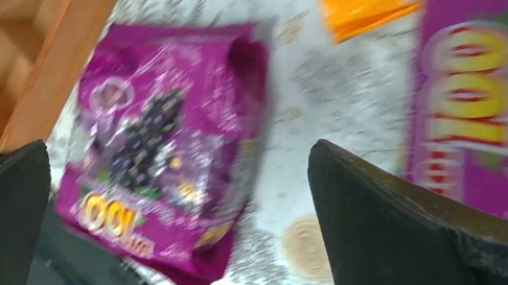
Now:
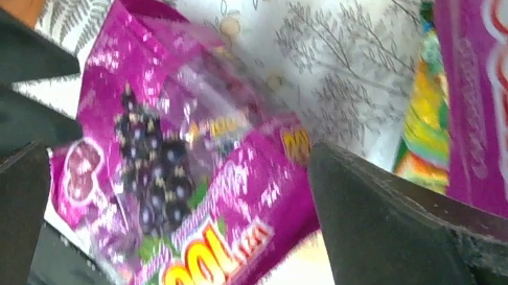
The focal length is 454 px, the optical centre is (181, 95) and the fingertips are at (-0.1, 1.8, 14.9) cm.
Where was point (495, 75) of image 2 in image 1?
[427, 101]
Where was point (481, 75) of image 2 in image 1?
[419, 100]
